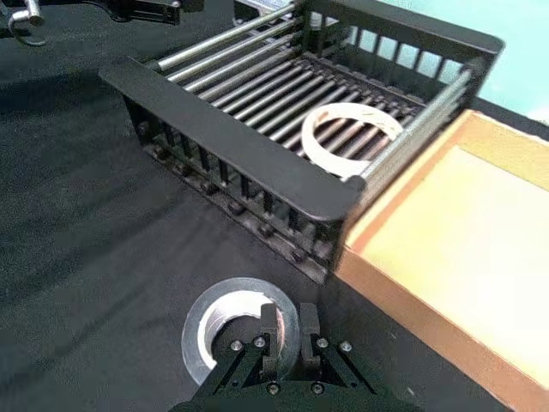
(1) Depth-wise, which is further back, the black box at [224, 146] or pixel [37, 194]? Use a full sentence.
Solution: Between the black box at [224, 146] and pixel [37, 194], the more distant from the lens is pixel [37, 194].
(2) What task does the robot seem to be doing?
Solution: It seems to be moving rolls of tape into or out of a rack.
(3) Report the point-to-point distance between the silver tape at [225, 331] and the brown box at [463, 249]. No need to be exact. Use a full sentence.
Solution: The straight-line distance between the silver tape at [225, 331] and the brown box at [463, 249] is 0.18m.
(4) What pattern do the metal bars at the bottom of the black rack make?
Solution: parallel stripes
(5) Estimate the depth separation of the white tape at [352, 136] relative to the silver tape at [225, 331]. No need to be exact. Use a full sentence.
Solution: The depth of the white tape at [352, 136] minus the depth of the silver tape at [225, 331] comes out to 0.11m.
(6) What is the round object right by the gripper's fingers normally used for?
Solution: sticking or sealing things
